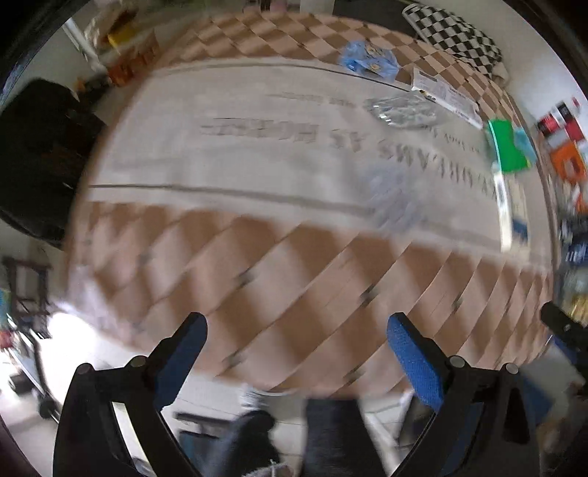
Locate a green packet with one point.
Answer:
[509, 145]

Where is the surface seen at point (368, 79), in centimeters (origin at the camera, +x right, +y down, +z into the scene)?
(10.7, -24.7, 24.8)

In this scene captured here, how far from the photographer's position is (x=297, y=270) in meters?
0.20

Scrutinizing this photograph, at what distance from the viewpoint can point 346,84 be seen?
0.24 m

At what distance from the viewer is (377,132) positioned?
23.0 centimetres

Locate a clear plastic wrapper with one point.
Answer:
(404,108)

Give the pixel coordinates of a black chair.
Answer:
(40, 158)

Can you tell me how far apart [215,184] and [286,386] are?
0.21m

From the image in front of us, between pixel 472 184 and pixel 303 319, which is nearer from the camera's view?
pixel 303 319

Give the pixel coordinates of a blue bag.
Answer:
(368,61)

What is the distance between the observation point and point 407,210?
213mm

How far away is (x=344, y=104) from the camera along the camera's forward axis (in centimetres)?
23.7

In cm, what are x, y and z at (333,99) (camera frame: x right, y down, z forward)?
(4.8, -19.0, 23.7)

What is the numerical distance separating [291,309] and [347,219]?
0.10 metres

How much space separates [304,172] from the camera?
21.8 cm

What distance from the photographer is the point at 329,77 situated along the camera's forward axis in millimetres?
246

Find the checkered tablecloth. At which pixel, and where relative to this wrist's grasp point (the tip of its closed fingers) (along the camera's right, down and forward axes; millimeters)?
[294,279], offset (-1, -7, 69)

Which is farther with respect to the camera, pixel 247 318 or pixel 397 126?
pixel 397 126

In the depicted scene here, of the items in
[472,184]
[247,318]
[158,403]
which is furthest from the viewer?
[472,184]

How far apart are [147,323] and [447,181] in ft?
1.24

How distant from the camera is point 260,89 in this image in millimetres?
238

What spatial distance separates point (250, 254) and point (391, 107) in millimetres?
262
